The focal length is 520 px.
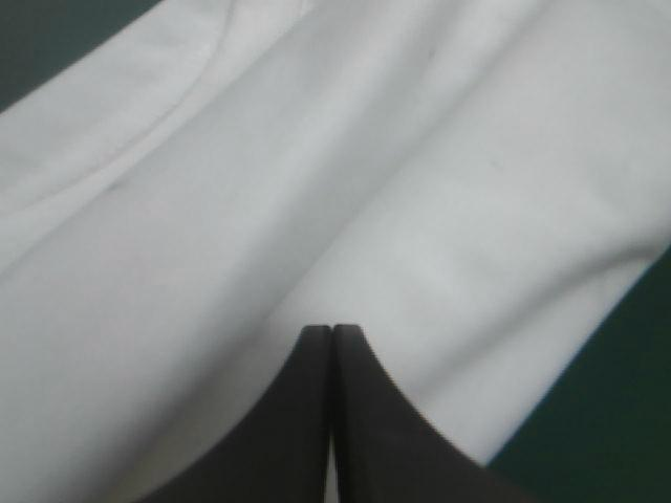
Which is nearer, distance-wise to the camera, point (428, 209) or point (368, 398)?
point (368, 398)

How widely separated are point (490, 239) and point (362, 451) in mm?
118

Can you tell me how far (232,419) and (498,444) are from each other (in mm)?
88

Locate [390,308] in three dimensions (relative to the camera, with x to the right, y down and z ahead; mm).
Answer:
(19, 26, 162)

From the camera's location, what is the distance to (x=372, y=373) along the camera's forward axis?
0.092m

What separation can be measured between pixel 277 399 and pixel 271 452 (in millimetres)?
15

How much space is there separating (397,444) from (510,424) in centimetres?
11.9

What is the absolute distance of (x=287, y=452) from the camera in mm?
69

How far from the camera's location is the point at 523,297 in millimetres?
173

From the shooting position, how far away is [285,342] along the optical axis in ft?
0.507

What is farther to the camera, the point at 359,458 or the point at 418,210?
the point at 418,210

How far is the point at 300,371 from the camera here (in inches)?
3.66

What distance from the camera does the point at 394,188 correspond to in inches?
6.69

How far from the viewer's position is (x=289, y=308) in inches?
6.15

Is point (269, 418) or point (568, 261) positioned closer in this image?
point (269, 418)

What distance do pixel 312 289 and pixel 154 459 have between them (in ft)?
0.206

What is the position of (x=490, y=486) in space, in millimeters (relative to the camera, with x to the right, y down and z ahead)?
(18, 30, 61)

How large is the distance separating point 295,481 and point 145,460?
96mm

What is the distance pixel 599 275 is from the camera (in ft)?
0.614

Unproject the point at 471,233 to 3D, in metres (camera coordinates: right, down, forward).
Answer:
(0.047, 0.002, 0.173)

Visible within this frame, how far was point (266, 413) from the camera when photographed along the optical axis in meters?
0.080
